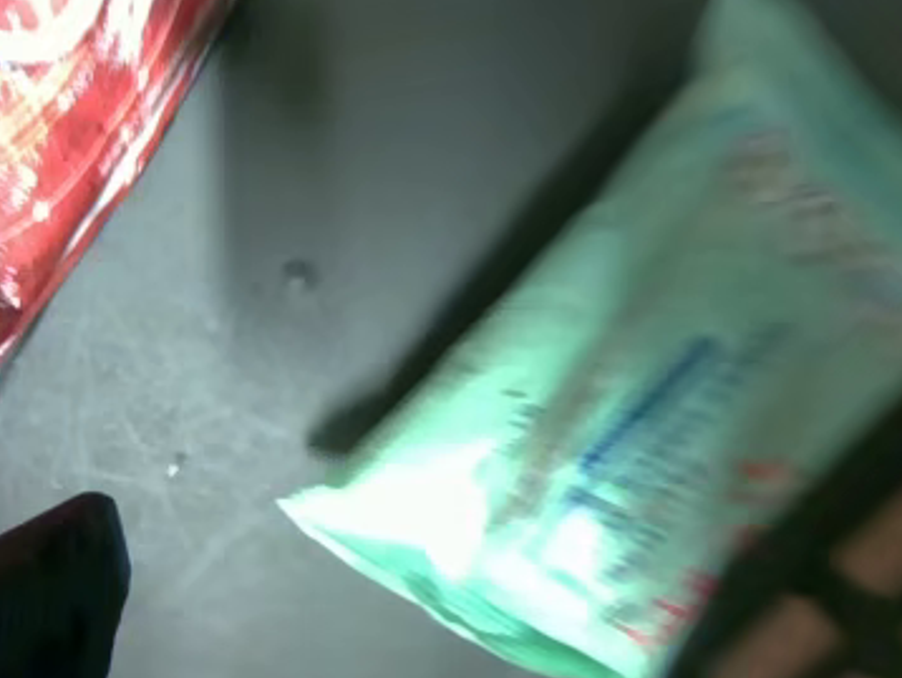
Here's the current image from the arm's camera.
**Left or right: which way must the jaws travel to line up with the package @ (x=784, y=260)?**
right

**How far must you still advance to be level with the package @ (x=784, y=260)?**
2.3 inches

